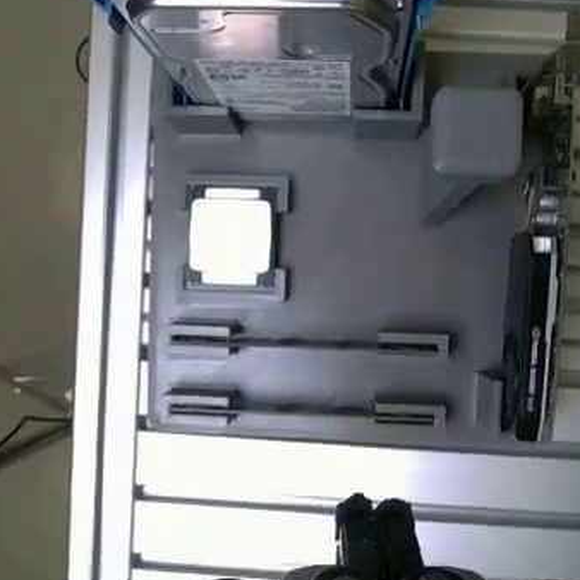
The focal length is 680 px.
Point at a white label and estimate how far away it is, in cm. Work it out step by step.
Location: (251, 86)
Edges: (211, 86), (348, 88)
Size in the image = sqrt((348 - 211)**2 + (88 - 86)**2) = 137 px
Real size ~ 6.0 cm
Distance = focal length * real size / size in the image = 680 * 6.0 / 137 = 29.8 cm
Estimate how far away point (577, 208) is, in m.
0.361
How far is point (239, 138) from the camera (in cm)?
35.7
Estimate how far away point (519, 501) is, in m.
0.367
